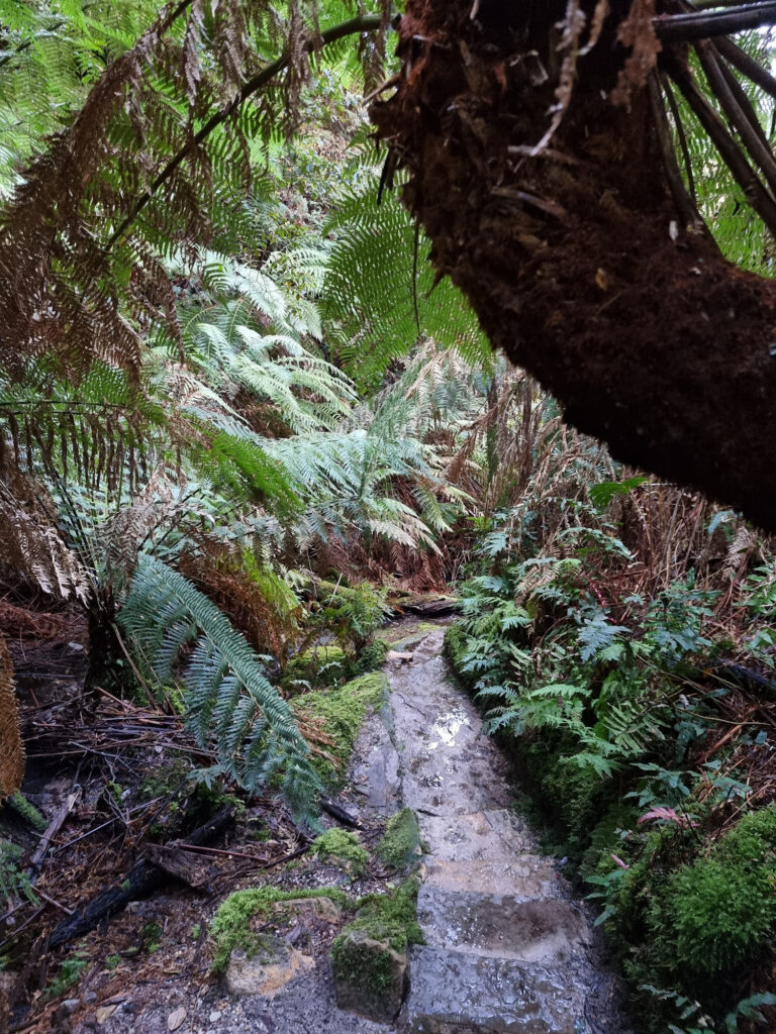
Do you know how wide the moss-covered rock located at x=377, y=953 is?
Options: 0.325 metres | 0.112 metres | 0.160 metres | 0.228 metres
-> 0.228 metres
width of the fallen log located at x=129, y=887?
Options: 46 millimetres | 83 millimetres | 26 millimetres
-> 83 millimetres
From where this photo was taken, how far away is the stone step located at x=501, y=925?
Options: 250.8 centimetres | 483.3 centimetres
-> 250.8 centimetres
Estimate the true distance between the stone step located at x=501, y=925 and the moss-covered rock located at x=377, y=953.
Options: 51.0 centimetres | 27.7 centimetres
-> 51.0 centimetres
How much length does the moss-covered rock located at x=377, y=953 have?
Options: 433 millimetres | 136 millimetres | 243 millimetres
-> 433 millimetres
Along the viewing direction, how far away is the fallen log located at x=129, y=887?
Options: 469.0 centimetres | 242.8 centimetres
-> 242.8 centimetres
